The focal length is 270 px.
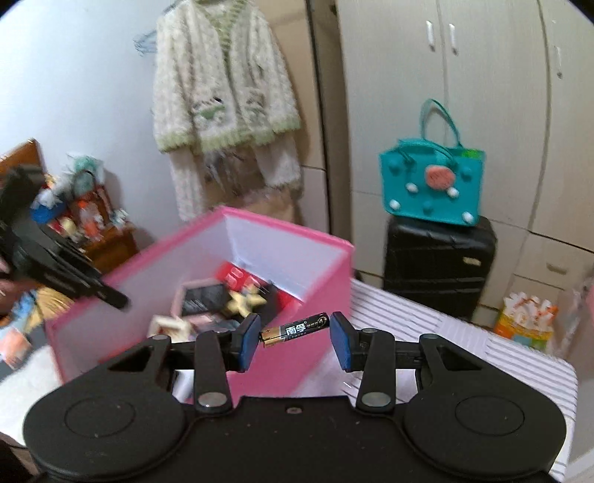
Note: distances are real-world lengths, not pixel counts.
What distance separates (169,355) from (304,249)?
0.251m

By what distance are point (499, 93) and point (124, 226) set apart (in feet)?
4.914

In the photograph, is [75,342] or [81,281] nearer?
[81,281]

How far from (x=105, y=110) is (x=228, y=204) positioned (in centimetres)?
86.3

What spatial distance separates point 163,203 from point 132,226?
47.6 cm

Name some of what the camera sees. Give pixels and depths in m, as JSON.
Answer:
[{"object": "black suitcase", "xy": [438, 267], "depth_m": 0.759}, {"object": "teal felt bag", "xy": [432, 186], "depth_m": 0.672}, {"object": "box", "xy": [281, 356], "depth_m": 0.219}]

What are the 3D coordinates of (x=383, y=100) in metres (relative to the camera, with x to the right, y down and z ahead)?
(0.306, -0.532, 0.795)

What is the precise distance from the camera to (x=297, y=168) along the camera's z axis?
1.271 meters

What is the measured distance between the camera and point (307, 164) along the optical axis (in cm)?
126.1

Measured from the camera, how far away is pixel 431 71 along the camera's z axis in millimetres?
645

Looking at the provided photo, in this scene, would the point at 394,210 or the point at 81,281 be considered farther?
the point at 394,210

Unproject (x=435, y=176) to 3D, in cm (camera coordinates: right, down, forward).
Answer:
(38.1, -21.7, 65.1)

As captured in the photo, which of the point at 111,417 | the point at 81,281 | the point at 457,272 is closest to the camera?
the point at 111,417

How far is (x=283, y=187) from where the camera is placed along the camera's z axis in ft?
4.203

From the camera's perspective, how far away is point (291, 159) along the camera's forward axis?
1.229m

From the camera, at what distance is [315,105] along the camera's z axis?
1.056 metres

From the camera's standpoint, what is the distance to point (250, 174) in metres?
1.434

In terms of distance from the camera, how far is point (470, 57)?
21.25 inches
